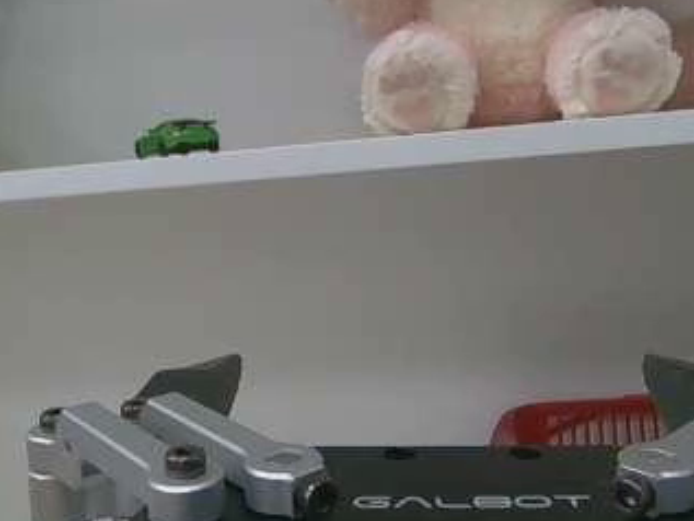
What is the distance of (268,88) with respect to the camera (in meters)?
0.740

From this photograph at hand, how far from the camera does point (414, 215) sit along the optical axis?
0.726 m

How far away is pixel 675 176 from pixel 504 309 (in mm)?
177

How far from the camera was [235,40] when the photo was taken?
74.0cm

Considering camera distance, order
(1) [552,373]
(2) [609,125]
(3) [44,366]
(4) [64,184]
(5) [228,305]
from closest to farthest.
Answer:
(2) [609,125], (4) [64,184], (1) [552,373], (5) [228,305], (3) [44,366]

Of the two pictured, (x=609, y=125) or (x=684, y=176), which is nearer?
(x=609, y=125)

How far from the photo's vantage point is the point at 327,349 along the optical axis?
76.4cm

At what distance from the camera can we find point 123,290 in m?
0.801

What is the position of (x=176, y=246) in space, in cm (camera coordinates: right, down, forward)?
(-15.2, -1.5, 78.2)

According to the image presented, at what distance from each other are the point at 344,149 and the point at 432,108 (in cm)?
5.8

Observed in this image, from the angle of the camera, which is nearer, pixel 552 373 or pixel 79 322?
pixel 552 373

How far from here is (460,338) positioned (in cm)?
73.4

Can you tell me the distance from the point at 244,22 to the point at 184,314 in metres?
0.264

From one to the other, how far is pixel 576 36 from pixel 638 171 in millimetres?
230

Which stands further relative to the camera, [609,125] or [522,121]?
[522,121]

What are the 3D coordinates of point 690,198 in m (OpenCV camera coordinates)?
(0.276, -0.050, 0.673)

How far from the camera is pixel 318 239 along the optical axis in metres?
0.750

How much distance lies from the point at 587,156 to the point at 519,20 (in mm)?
182

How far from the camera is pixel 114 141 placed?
78.2 cm

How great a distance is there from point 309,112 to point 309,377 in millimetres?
232

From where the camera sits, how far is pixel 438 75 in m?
0.491

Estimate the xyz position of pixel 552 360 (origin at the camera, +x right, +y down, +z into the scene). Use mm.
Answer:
(172, 81, 719)

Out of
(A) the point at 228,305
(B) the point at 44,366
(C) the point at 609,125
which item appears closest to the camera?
(C) the point at 609,125
